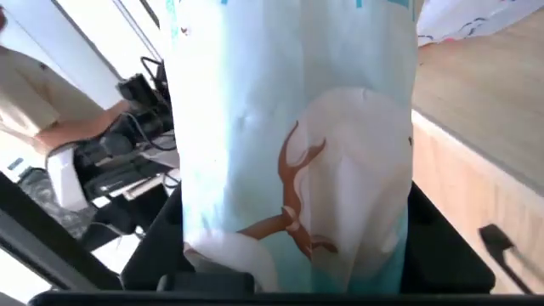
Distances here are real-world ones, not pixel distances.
| distance the spot at pixel (542, 116) to the spot at pixel (456, 70) | 4.2 inches. |
| distance the spot at pixel (535, 142) to the spot at pixel (458, 32) | 8.1 inches. |
| distance the spot at pixel (506, 130) to the spot at pixel (466, 68) | 4.2 inches. |
| the spot at pixel (456, 70) range from camera | 11.5 inches. |
| the spot at pixel (466, 68) or the spot at pixel (535, 142) nearer camera | The spot at pixel (535, 142). |
